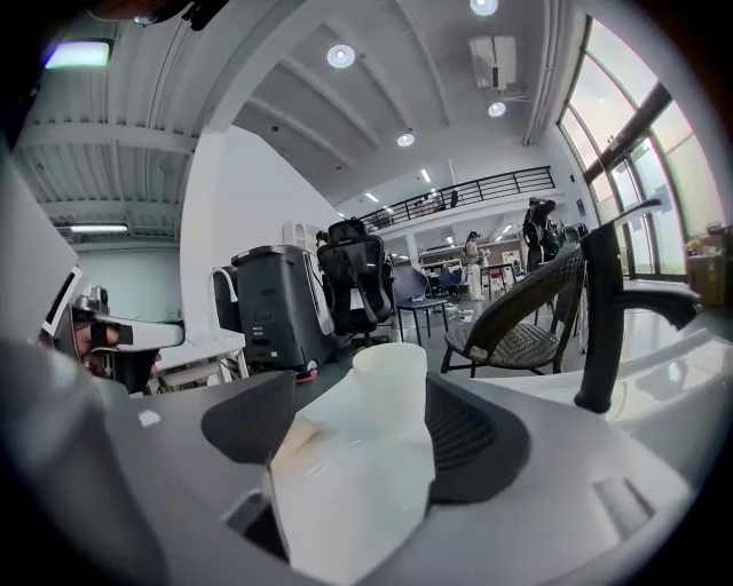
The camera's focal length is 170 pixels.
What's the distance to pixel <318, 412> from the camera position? ~0.20 metres.
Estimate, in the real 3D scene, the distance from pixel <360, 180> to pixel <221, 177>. ~5.94 metres.
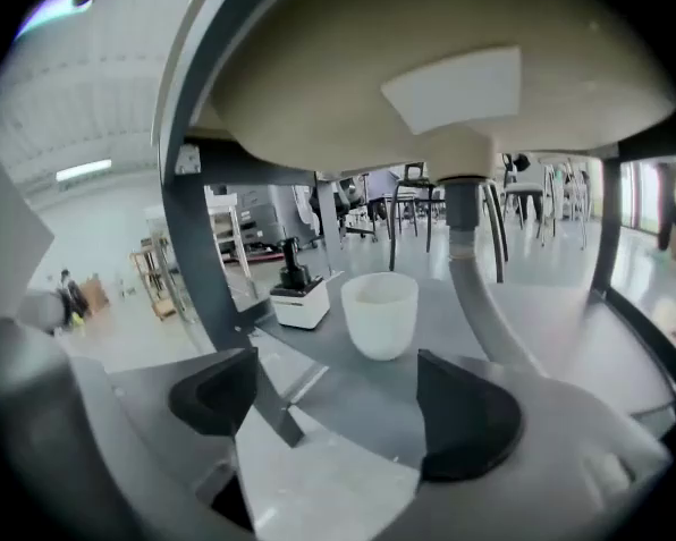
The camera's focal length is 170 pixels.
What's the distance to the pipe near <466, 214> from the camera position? ~0.15 metres.
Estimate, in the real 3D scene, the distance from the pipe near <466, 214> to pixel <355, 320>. ~0.16 metres.
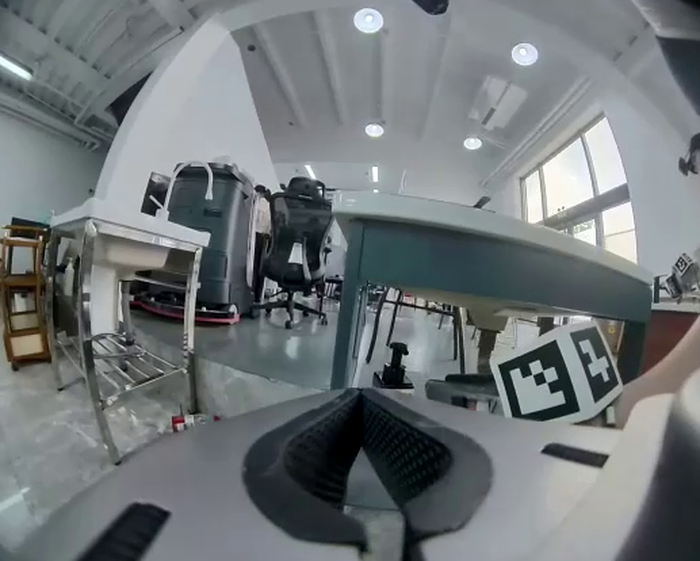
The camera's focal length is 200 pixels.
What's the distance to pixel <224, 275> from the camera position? ~1.17 metres.
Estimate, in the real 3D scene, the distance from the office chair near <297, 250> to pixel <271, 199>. ~0.43 metres.
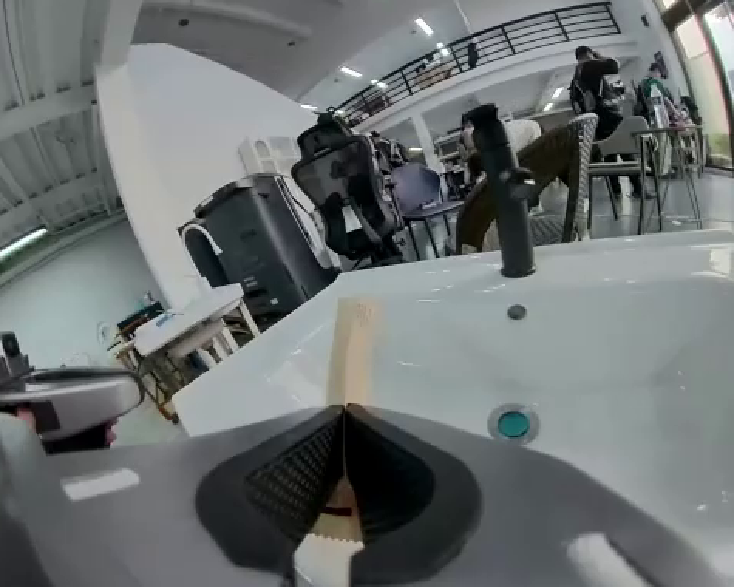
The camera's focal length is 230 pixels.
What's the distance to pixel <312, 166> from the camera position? ~1.26 metres.
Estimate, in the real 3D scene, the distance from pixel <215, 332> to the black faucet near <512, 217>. ~1.08 metres.
